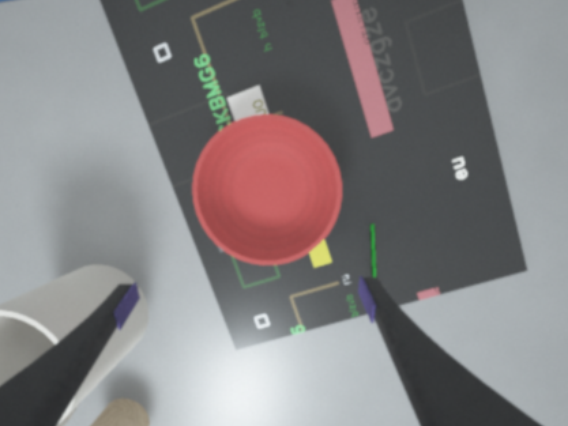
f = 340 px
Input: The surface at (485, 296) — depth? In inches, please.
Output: 9.7 inches
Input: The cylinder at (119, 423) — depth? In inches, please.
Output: 9.9 inches
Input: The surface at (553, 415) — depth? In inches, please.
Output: 10.1 inches
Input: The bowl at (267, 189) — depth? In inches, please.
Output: 9.5 inches
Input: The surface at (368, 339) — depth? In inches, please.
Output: 10.1 inches
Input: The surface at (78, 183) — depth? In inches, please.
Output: 10.1 inches
